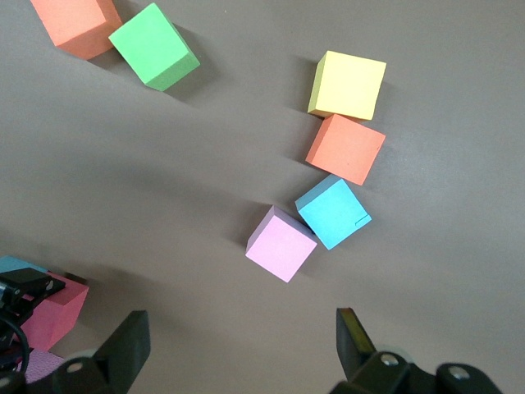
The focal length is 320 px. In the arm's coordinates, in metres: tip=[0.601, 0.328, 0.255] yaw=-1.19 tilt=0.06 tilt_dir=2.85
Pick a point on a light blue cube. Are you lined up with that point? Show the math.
Light blue cube: at (329, 208)
Where the gripper would land: (262, 211)
Gap right in the image ≈ 0.078 m
Gap up in the image ≈ 0.014 m
Image right, in the arm's axes = (cos(yaw), sin(yaw)) = (cos(-1.19), sin(-1.19)) = (0.372, -0.928)
Image up, in the arm's axes = (-sin(yaw), cos(yaw)) = (0.928, 0.372)
Move = gap right × image right + gap up × image up = 0.078 × (0.372, -0.928) + 0.014 × (0.928, 0.372) = (0.042, -0.067) m
Goal = tip + move = (0.601, 0.328) + (0.042, -0.067) = (0.643, 0.261) m
Distance to move = √(0.042² + (-0.067)²) = 0.079 m
Lined up (within 0.02 m)? 0.079 ≥ 0.02, so no
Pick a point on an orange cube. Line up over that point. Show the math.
Orange cube: at (345, 148)
Where the gripper would land: (262, 211)
Gap right in the image ≈ 0.094 m
Gap up in the image ≈ 0.082 m
Image right, in the arm's axes = (cos(yaw), sin(yaw)) = (cos(-1.19), sin(-1.19)) = (0.372, -0.928)
Image up, in the arm's axes = (-sin(yaw), cos(yaw)) = (0.928, 0.372)
Move = gap right × image right + gap up × image up = 0.094 × (0.372, -0.928) + 0.082 × (0.928, 0.372) = (0.111, -0.057) m
Goal = tip + move = (0.601, 0.328) + (0.111, -0.057) = (0.712, 0.271) m
Distance to move = √(0.111² + (-0.057)²) = 0.125 m
Lined up already (within 0.02 m)? 0.125 ≥ 0.02, so no
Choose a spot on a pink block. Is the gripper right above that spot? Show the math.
Pink block: at (53, 319)
Where the gripper would land: (262, 211)
Gap right in the image ≈ -0.246 m
Gap up in the image ≈ -0.114 m
Image right, in the arm's axes = (cos(yaw), sin(yaw)) = (cos(-1.19), sin(-1.19)) = (0.372, -0.928)
Image up, in the arm's axes = (-sin(yaw), cos(yaw)) = (0.928, 0.372)
Move = gap right × image right + gap up × image up = -0.246 × (0.372, -0.928) + (-0.114) × (0.928, 0.372) = (-0.197, 0.186) m
Goal = tip + move = (0.601, 0.328) + (-0.197, 0.186) = (0.404, 0.514) m
Distance to move = √((-0.197)² + 0.186²) = 0.271 m
Lined up (within 0.02 m)? 0.271 ≥ 0.02, so no
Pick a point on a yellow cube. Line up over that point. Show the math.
Yellow cube: at (347, 82)
Where the gripper would land: (262, 211)
Gap right in the image ≈ 0.093 m
Gap up in the image ≈ 0.150 m
Image right, in the arm's axes = (cos(yaw), sin(yaw)) = (cos(-1.19), sin(-1.19)) = (0.372, -0.928)
Image up, in the arm's axes = (-sin(yaw), cos(yaw)) = (0.928, 0.372)
Move = gap right × image right + gap up × image up = 0.093 × (0.372, -0.928) + 0.150 × (0.928, 0.372) = (0.174, -0.031) m
Goal = tip + move = (0.601, 0.328) + (0.174, -0.031) = (0.775, 0.297) m
Distance to move = √(0.174² + (-0.031)²) = 0.177 m
Lined up already (within 0.02 m)? 0.177 ≥ 0.02, so no
